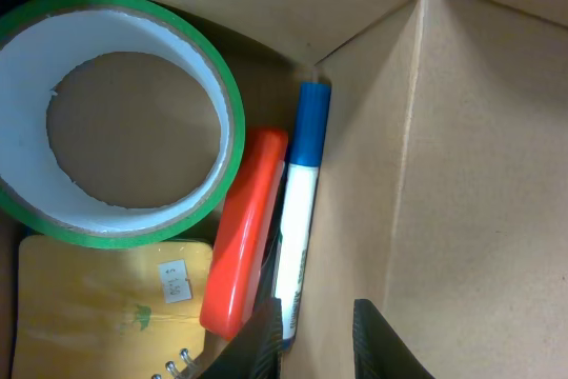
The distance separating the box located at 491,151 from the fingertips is 7.8cm.
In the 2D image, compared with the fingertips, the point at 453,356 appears lower.
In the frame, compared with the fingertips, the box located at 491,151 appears higher.
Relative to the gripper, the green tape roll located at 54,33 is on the left.
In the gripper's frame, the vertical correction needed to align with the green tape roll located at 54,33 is 7.2cm up.
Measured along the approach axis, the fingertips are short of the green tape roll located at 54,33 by 5.8cm.
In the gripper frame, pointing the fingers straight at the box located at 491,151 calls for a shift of 5.8cm right and 3.5cm up.
